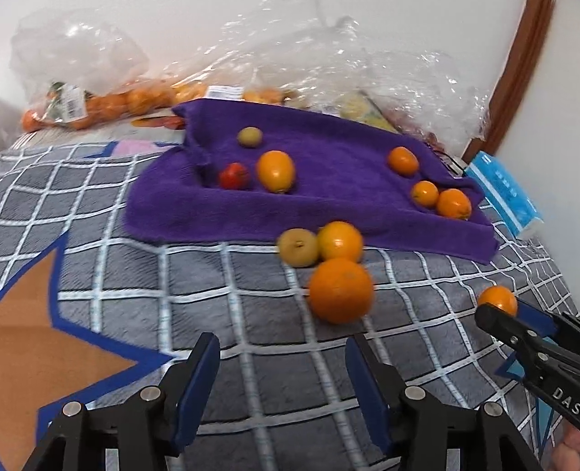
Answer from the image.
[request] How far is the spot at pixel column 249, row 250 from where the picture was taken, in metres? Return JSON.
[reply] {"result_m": 0.192}
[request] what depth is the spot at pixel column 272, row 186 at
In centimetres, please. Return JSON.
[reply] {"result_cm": 23.2}
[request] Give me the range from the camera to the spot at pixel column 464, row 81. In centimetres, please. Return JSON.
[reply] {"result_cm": 49.7}
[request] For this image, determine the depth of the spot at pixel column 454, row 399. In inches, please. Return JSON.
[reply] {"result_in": 5.3}
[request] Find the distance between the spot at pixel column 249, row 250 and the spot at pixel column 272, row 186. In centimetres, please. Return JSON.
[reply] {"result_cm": 6.6}
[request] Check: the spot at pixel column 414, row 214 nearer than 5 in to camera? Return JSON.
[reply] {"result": false}
